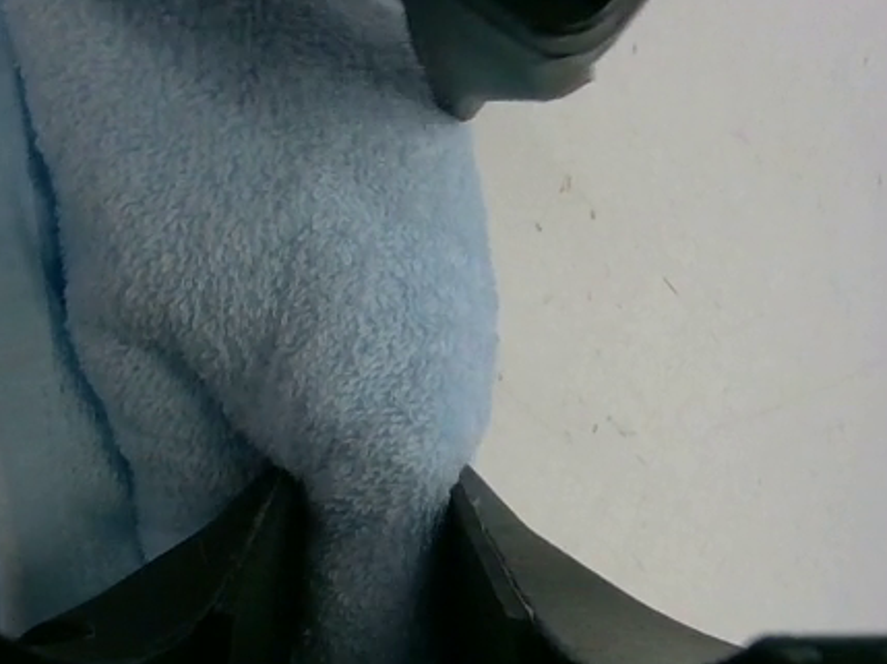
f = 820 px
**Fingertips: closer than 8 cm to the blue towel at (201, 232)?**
yes

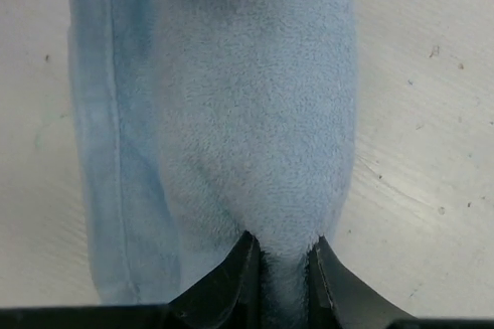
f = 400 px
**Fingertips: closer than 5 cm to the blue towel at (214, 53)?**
no

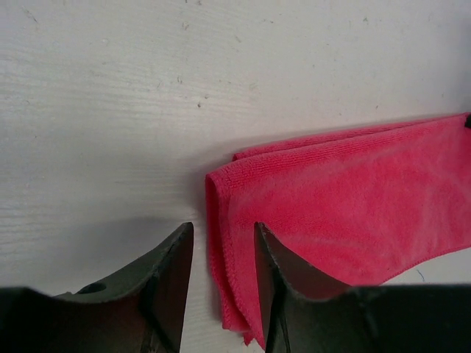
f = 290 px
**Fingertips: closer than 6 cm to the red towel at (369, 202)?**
no

